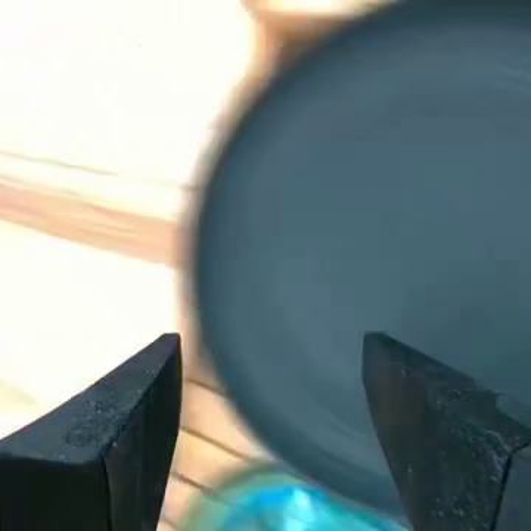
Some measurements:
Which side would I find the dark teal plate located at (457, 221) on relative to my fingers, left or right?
Right.
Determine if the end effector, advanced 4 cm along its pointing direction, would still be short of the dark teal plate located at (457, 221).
Yes.
